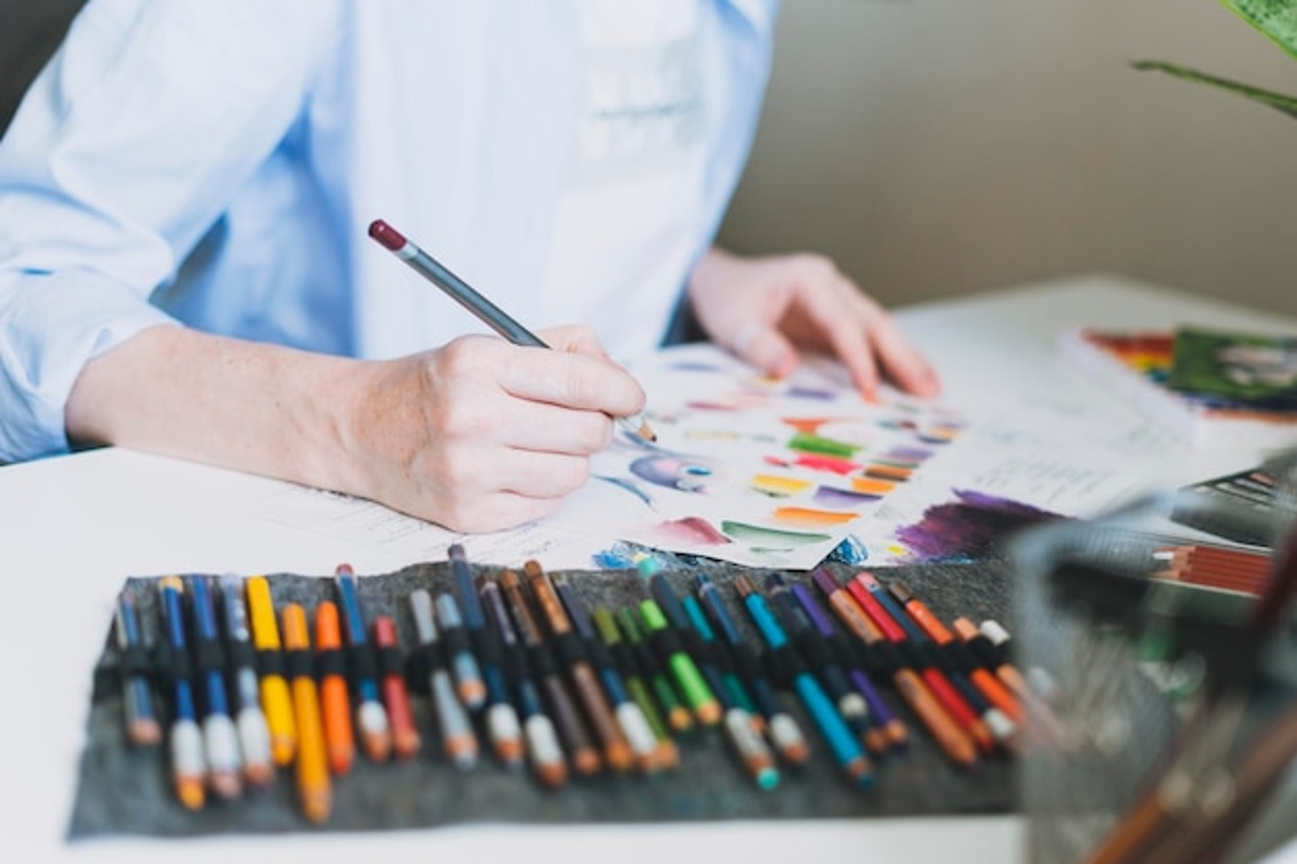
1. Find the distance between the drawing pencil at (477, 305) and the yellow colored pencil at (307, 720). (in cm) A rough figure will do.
29
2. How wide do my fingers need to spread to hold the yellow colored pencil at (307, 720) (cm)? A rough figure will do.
1
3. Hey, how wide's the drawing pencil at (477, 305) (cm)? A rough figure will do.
1
